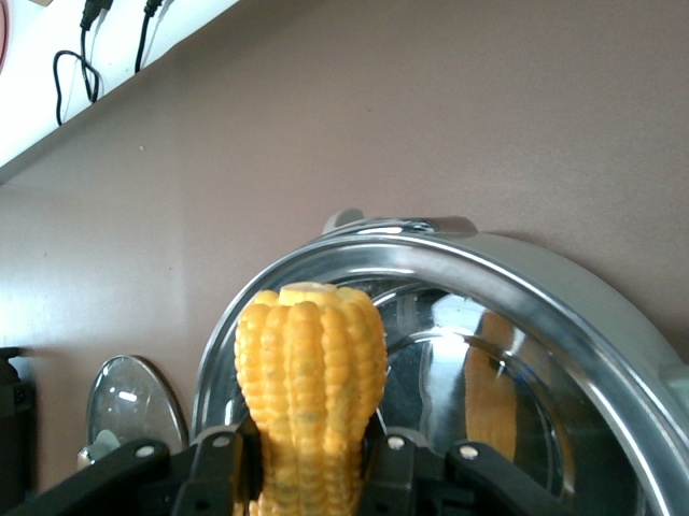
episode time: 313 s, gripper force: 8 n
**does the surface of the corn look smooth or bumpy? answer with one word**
bumpy

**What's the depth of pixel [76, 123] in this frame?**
about 25.7in

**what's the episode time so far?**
the episode time is 313 s.

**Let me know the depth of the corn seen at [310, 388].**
about 4.6in

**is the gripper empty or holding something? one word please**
holding

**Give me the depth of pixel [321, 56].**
about 14.3in

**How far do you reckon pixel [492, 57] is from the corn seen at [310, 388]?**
about 10.2in

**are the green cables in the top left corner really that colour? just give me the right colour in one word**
black

